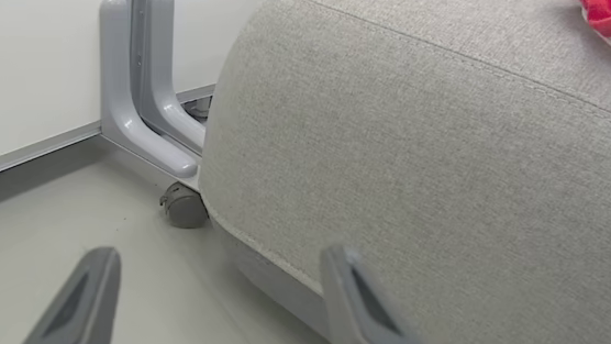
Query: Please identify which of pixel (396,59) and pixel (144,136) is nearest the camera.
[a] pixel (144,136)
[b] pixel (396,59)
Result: b
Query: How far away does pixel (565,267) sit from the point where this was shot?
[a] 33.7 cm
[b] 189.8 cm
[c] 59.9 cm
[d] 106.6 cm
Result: a
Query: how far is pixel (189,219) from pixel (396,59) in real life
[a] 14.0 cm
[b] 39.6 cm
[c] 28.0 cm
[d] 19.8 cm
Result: b
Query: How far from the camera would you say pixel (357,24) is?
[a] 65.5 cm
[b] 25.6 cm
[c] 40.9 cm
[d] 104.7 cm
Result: c
